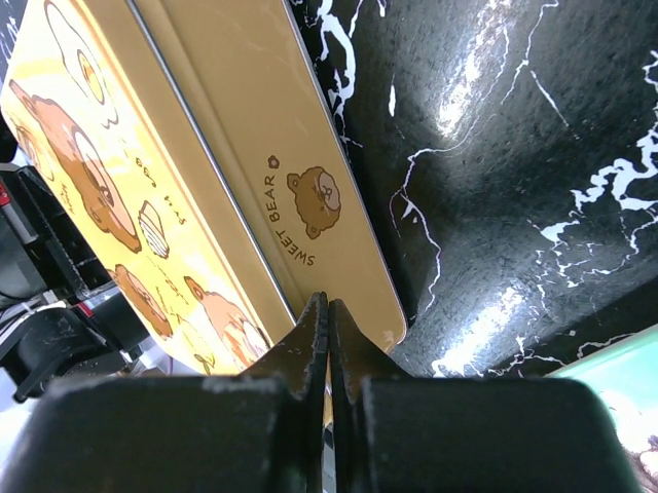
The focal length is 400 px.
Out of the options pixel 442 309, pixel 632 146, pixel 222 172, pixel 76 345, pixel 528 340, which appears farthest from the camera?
pixel 76 345

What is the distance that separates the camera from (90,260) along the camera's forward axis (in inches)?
11.40

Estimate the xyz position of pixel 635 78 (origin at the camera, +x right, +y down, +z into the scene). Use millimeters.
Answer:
(70, -40, 92)

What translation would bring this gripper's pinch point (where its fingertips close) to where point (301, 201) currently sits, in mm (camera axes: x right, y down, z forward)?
(-9, -37, -6)

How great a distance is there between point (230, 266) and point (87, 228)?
162mm

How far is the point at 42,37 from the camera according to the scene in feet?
0.413

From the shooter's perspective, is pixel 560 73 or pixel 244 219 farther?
pixel 244 219

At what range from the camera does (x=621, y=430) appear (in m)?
0.142

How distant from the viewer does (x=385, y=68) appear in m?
0.132

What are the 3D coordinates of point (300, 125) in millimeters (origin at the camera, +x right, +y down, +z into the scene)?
(-11, -44, 140)

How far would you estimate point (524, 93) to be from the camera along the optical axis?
4.29 inches

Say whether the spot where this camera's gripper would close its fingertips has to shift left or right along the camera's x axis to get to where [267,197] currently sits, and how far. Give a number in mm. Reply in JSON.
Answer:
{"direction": "left", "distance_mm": 20}

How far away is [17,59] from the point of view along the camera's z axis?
6.06 inches

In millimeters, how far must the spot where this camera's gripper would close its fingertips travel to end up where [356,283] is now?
20

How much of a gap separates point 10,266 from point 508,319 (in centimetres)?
31.7

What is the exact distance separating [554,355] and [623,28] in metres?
0.110

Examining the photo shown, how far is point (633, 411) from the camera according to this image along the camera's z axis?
134 millimetres

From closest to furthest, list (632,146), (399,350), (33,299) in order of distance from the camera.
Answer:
(632,146) < (399,350) < (33,299)

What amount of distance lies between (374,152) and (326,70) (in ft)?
0.114

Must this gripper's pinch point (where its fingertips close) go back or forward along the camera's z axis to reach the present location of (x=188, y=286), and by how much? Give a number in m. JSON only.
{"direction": "forward", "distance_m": 0.019}

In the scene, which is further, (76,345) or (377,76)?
(76,345)

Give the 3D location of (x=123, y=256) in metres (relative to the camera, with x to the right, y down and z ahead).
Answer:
(-0.115, 0.003, 0.220)

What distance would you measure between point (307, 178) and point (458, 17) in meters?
0.067

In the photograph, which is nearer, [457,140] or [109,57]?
[109,57]

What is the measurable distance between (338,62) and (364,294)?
8.9 cm

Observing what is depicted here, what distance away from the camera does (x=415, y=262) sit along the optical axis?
0.171m

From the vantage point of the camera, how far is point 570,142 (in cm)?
10.8
